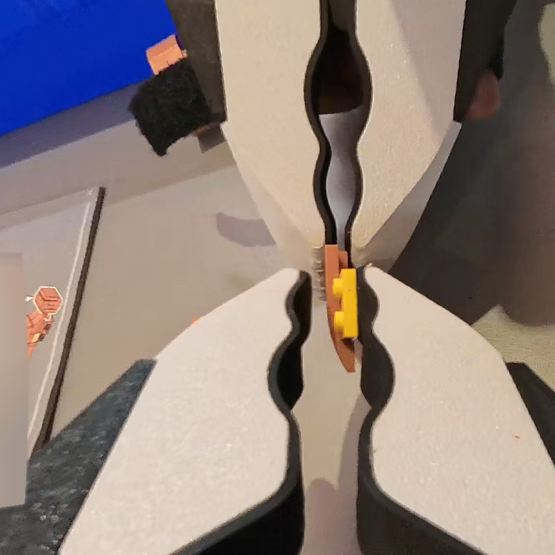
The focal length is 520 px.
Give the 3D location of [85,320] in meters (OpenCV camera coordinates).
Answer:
(-0.086, 0.022, 0.253)

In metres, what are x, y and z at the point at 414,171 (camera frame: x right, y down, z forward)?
(0.036, -0.027, 0.134)

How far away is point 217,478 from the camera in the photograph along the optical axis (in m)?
0.07

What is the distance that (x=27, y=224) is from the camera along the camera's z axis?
0.31 m

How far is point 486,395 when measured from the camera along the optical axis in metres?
0.08

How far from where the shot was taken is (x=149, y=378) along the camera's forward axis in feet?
0.30

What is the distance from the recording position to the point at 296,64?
0.14 m

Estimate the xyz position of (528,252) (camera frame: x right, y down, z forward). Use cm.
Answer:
(8.9, -0.8, 17.6)

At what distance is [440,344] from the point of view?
95 mm

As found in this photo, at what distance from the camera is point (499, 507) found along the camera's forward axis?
2.50 inches

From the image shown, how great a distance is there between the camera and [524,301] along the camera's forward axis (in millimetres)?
168

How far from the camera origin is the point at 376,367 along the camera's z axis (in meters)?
0.10
